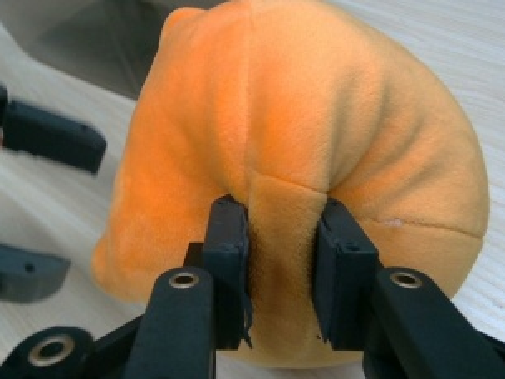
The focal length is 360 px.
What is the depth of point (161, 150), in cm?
9.7
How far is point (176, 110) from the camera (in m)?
0.095
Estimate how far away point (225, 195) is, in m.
0.093
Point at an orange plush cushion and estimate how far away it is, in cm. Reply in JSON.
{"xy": [294, 113], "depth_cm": 7.9}
